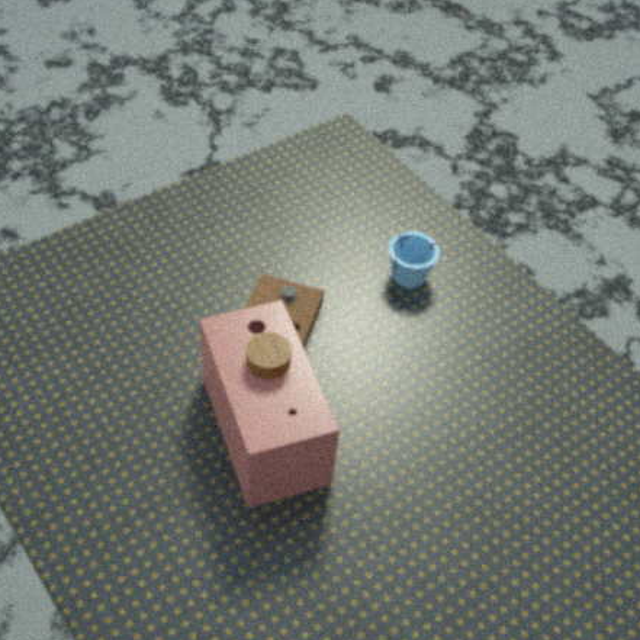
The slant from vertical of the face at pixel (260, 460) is 0°.
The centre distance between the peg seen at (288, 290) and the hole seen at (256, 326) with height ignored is 9.0cm.
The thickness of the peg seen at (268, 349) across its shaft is 3.5cm.
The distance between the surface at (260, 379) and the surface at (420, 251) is 25.3cm.
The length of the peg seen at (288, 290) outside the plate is 0.8cm.
